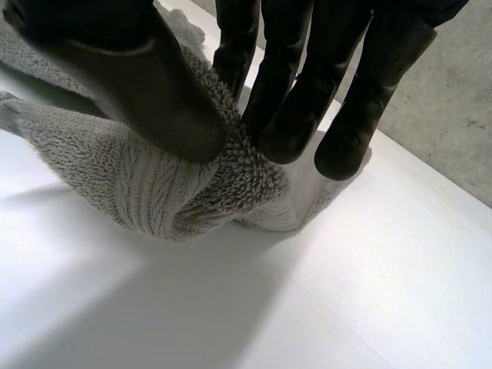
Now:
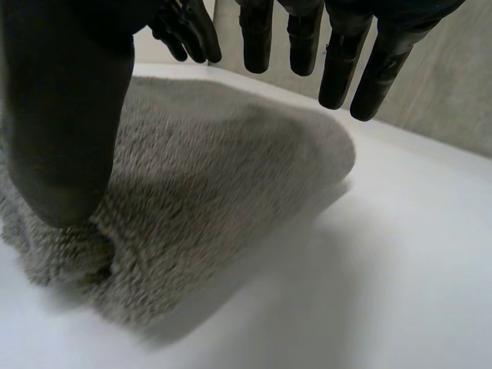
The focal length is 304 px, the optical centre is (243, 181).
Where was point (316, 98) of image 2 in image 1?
[216, 17]
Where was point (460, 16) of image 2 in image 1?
out of view
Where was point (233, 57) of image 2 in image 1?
out of view
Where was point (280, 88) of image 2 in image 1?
out of view
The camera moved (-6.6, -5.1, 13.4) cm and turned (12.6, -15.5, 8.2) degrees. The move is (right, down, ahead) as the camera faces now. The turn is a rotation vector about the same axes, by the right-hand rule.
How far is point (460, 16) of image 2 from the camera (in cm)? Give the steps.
Match in image 1: out of view, so can't triangulate
Depth ≈ 49.0 cm
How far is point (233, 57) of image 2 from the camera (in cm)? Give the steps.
Match in image 1: out of view, so can't triangulate
Depth ≈ 84.0 cm
